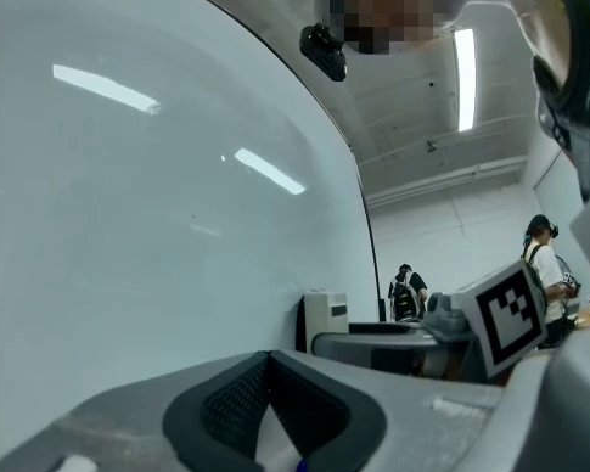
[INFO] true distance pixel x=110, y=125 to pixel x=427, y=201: 376 cm
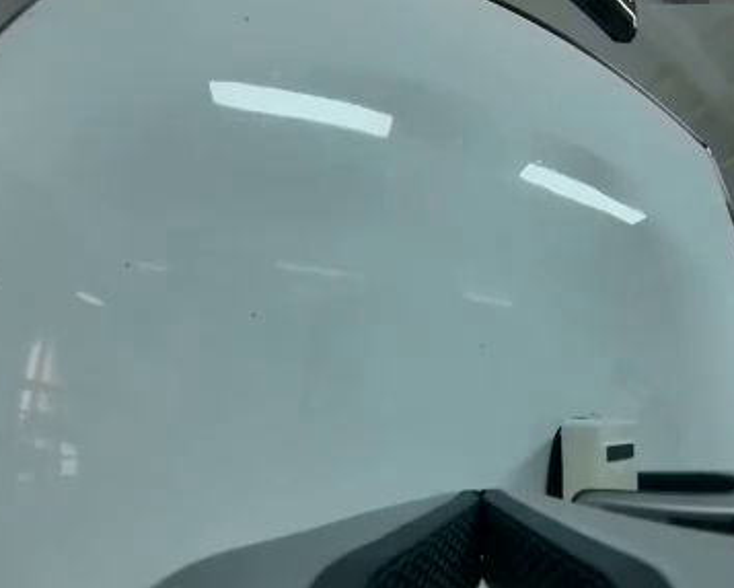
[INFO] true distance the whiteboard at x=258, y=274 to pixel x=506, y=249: 16 cm
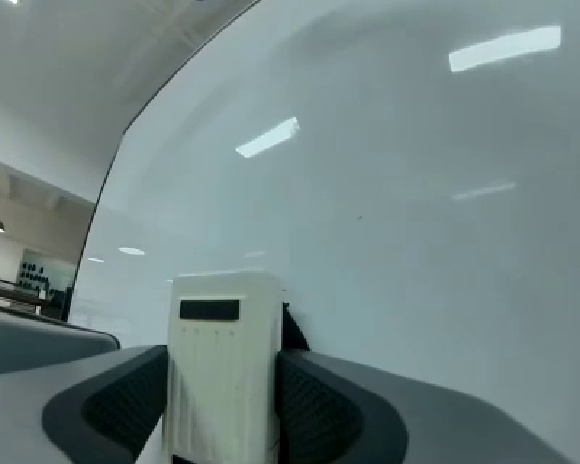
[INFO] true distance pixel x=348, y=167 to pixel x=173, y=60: 293 cm
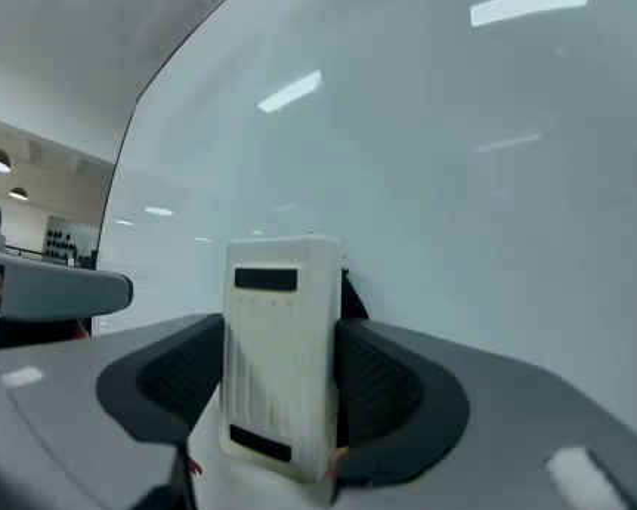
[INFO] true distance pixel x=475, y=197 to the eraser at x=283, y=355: 12 cm
